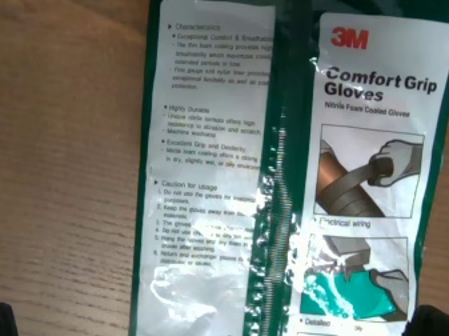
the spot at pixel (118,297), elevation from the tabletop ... 0.0 inches
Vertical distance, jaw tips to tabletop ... 4.4 inches
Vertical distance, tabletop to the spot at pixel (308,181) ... 0.7 inches
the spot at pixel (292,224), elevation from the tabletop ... 0.7 inches
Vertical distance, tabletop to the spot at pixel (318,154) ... 0.7 inches
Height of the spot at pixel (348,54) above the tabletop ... 0.6 inches
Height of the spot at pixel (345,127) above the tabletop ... 0.6 inches
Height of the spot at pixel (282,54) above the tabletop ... 0.7 inches
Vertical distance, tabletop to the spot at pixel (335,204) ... 0.7 inches
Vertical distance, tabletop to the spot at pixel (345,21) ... 0.6 inches
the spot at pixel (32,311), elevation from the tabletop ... 0.0 inches
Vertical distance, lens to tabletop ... 8.0 inches
